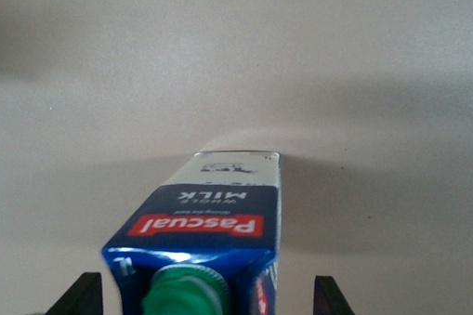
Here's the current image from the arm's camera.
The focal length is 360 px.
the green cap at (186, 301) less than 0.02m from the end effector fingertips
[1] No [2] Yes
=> [1]
